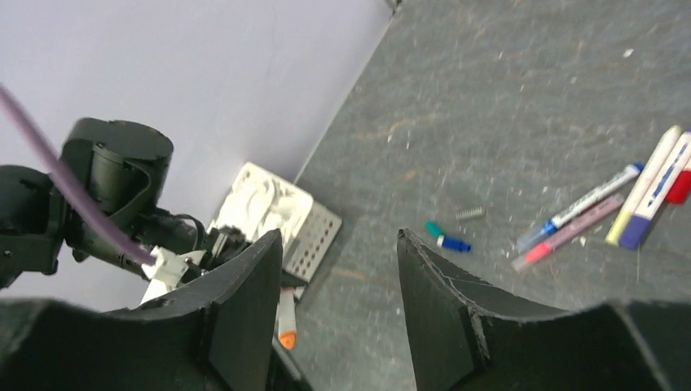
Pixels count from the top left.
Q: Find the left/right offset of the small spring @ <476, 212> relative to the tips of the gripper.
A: 16.4 cm to the right.
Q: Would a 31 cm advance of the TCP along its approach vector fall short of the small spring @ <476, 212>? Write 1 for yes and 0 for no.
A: 0
